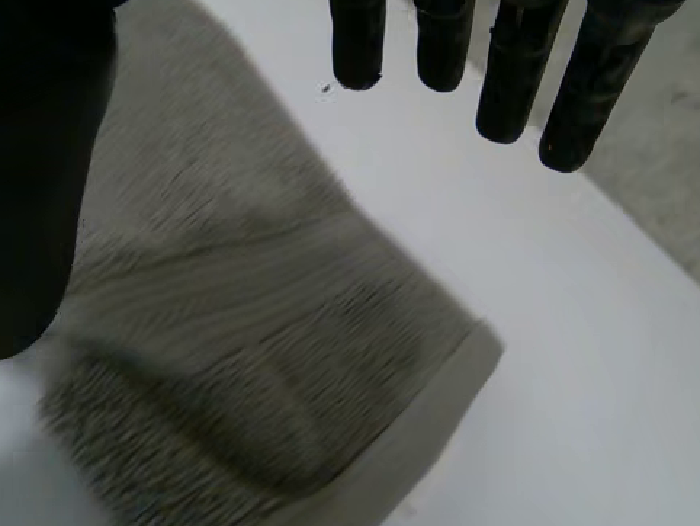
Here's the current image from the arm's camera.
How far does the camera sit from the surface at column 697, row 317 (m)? The depth is 0.539m.
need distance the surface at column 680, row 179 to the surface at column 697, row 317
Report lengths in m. Roughly 0.135m.
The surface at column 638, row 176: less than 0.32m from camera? no
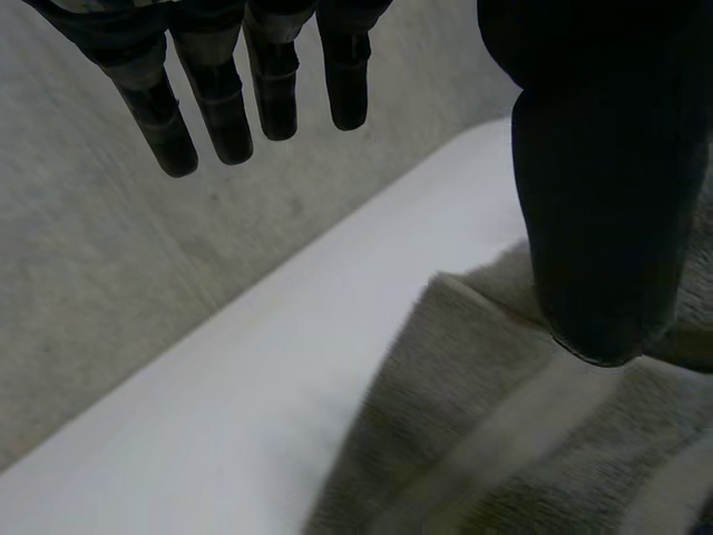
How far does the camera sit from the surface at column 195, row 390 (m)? The depth is 0.500m.
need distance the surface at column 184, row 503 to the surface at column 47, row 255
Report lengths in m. Roughly 0.415m.
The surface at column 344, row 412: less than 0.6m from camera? yes
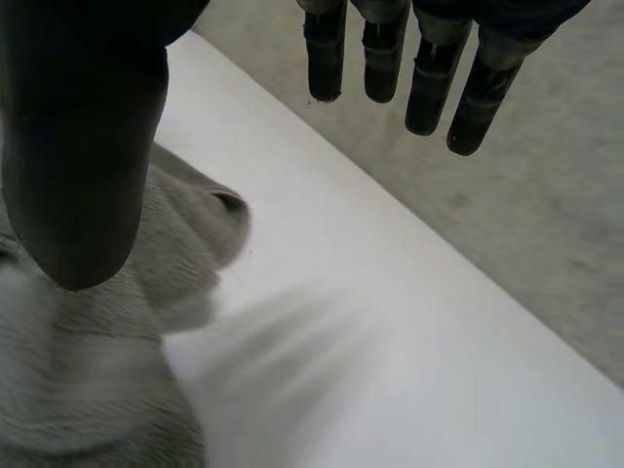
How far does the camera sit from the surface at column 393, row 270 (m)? The depth is 0.517m.
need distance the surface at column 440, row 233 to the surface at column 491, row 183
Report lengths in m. Roughly 0.122m.
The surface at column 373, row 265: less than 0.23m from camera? no
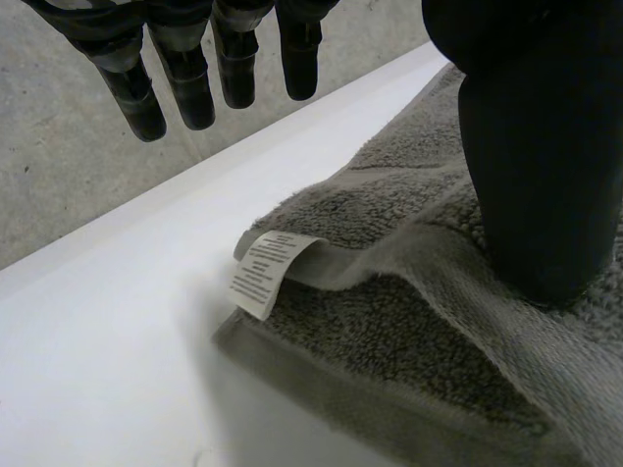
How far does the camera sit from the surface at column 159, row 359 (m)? The depth is 0.218m.
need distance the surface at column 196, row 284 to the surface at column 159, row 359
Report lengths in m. Roughly 0.072m.
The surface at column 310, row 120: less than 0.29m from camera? no
